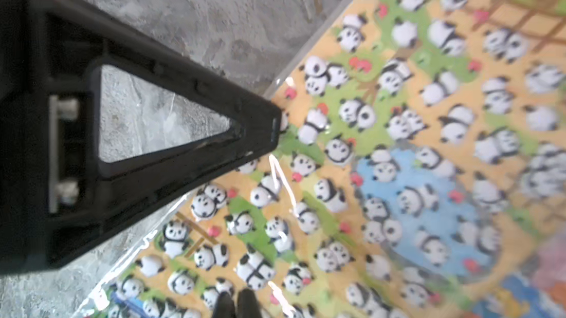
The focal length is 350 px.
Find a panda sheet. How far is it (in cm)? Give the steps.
Pixel: (503, 68)
Edges: (277, 83), (505, 277)
Apparent span = √((505 - 277)² + (277 - 83)²) = 299 px
True span ≈ 9.6 cm
Distance = focal length × true span / apparent span = 350 × 9.6 / 299 = 11.2 cm
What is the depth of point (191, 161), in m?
0.103
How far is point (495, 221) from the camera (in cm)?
11.6
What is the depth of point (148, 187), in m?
0.096
